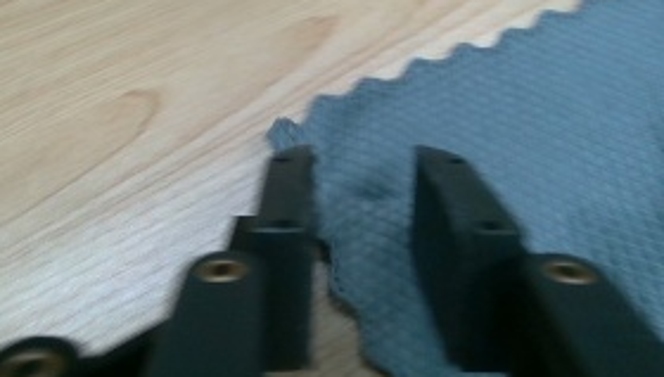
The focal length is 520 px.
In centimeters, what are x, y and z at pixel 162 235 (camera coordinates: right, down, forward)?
(-3.7, 1.0, 11.1)

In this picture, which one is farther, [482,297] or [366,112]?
[366,112]

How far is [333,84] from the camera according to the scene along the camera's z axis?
129 millimetres

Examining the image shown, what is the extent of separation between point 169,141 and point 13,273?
0.043m

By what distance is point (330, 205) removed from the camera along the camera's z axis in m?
0.098

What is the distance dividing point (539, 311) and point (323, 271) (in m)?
0.039

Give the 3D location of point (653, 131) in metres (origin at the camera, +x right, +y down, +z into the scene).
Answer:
(0.067, -0.012, 0.108)

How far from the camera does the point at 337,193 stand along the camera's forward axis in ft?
0.325

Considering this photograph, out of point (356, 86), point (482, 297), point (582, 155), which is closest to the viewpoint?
point (482, 297)

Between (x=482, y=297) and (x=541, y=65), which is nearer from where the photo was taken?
(x=482, y=297)

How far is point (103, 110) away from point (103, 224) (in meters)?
0.030

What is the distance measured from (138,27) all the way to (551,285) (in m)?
0.118

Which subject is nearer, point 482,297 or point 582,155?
point 482,297

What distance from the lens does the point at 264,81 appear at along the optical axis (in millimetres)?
128

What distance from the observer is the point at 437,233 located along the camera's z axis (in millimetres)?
82

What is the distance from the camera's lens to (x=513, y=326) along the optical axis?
0.073 metres

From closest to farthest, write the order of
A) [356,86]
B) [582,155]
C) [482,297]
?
[482,297], [582,155], [356,86]

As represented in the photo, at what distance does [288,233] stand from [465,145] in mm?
47

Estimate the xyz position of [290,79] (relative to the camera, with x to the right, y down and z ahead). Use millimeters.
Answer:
(-11, -28, 129)

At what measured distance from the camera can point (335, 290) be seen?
91 mm

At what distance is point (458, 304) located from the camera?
2.98 inches

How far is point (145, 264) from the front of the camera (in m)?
0.108

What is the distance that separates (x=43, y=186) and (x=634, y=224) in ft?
0.405
